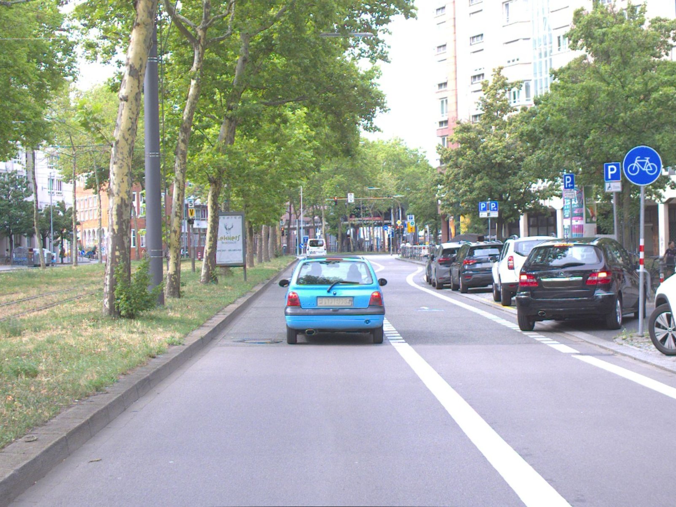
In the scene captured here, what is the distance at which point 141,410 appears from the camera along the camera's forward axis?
13402 mm

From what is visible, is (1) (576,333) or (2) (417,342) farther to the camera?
(1) (576,333)

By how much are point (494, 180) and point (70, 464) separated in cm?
5937

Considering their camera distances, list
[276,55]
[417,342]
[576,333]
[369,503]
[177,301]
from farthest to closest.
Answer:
1. [276,55]
2. [177,301]
3. [576,333]
4. [417,342]
5. [369,503]

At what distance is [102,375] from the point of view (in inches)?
578

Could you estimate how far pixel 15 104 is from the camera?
194 feet

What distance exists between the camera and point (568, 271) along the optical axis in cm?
2468

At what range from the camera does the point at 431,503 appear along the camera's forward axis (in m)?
8.48

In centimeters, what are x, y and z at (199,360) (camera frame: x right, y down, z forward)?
(-186, 143, 1939)

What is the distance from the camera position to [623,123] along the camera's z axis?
1426 inches

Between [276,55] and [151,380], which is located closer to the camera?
[151,380]

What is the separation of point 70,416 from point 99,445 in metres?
0.68

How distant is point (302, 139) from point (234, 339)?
1708 inches

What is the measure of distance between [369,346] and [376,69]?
35.4m

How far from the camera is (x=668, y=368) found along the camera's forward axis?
18.1 meters

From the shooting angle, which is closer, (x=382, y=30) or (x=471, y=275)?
(x=471, y=275)

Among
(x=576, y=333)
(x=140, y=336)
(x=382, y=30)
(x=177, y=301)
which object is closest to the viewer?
(x=140, y=336)

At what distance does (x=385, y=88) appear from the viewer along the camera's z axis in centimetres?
5495

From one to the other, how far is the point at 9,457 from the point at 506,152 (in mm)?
60583

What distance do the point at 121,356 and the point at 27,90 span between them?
147 ft

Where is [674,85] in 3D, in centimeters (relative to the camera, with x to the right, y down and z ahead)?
(830, -412, 3575)

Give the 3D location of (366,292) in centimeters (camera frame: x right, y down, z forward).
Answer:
(43, 59, 2215)

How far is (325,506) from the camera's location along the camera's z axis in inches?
334
